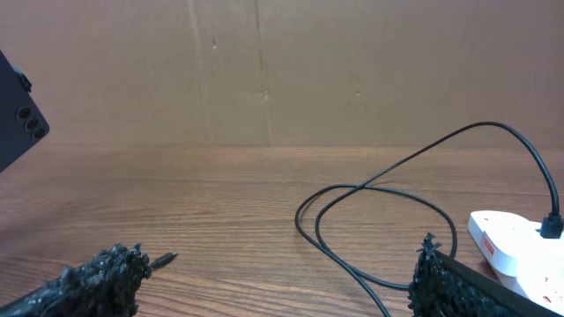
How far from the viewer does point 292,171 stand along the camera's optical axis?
0.541 m

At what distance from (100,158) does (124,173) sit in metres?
0.137

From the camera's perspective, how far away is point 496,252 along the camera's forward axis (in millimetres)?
269

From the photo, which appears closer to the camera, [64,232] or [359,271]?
[359,271]

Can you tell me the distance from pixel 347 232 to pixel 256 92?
368mm

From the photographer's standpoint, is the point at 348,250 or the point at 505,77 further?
the point at 505,77

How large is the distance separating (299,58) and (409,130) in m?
0.268

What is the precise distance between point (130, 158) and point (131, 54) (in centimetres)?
23.7

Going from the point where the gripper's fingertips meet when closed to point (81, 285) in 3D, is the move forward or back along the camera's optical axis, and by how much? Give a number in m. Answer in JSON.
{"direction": "back", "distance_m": 0.028}

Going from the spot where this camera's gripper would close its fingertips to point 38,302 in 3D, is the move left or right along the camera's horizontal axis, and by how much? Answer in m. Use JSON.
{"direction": "left", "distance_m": 0.049}

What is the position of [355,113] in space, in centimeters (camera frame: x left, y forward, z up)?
(-15.7, 59.2, 9.1)

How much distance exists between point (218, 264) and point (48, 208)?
0.360m

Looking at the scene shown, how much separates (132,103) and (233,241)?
491mm

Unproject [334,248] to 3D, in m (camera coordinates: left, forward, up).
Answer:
(-0.068, 0.351, -0.113)

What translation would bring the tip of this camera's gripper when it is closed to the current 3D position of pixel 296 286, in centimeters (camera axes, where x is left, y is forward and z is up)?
(-1.8, 21.0, -10.4)

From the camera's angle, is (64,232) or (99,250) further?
(64,232)

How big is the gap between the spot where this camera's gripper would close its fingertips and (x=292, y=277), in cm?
24.3

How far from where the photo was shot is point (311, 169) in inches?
21.21

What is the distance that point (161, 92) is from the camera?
66.1cm

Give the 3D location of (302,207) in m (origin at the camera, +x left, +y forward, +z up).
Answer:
(-0.035, 0.431, -0.076)

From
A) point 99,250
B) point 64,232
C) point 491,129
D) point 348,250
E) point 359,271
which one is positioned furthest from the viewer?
point 491,129

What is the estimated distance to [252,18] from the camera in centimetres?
55.8

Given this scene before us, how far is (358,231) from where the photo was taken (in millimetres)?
376

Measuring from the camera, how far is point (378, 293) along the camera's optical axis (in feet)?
0.949

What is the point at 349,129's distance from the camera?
0.608 meters

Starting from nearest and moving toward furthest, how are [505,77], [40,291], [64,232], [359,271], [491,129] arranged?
[40,291]
[359,271]
[64,232]
[505,77]
[491,129]

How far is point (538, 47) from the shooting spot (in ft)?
1.592
